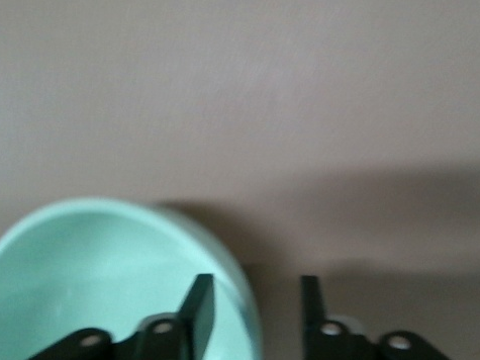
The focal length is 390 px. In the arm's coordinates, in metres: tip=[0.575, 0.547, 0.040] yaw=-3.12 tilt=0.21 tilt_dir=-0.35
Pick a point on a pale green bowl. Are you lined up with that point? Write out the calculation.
Pale green bowl: pixel (105, 264)
Going straight down, the gripper lands at: (275, 271)
Error right in the image: about -0.092 m
Error up in the image: about 0.001 m
Image right, in the arm's axes = (cos(yaw), sin(yaw)) = (cos(-3.12), sin(-3.12)) = (-1.000, -0.022)
Image up, in the arm's axes = (-sin(yaw), cos(yaw)) = (0.022, -1.000)
Move = error right * image right + error up * image up = -0.092 * (-1.000, -0.022) + 0.001 * (0.022, -1.000) = (0.092, 0.001) m
New position = tip + move = (0.575, 0.547) + (0.092, 0.001) = (0.667, 0.548) m
Distance to move = sqrt(0.092^2 + 0.001^2) = 0.092 m
Lined up (within 0.02 m)? 0.092 >= 0.02, so no
